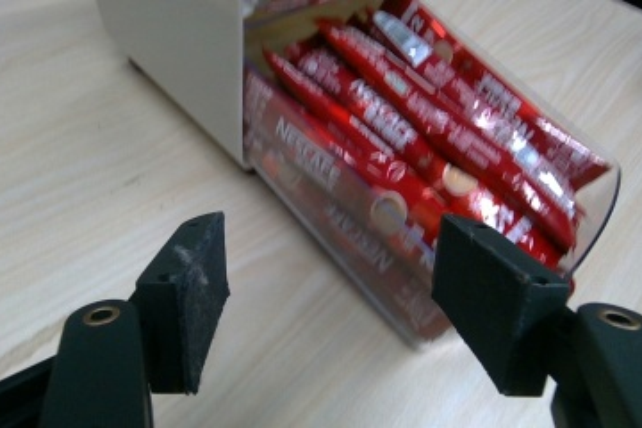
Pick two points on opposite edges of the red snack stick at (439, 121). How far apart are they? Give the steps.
True span ≈ 14.1 cm
Opposite edges: (320, 22), (573, 233)
Apparent span = √((573 - 320)² + (233 - 22)²) = 329 px
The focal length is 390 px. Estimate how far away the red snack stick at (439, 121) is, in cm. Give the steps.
Depth = focal length × true span / apparent span = 390 × 14.1 / 329 = 16.7 cm
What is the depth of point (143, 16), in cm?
20.8
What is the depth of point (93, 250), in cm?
19.4
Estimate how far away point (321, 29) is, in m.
0.18
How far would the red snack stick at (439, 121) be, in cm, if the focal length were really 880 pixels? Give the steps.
Depth = focal length × true span / apparent span = 880 × 14.1 / 329 = 37.7 cm
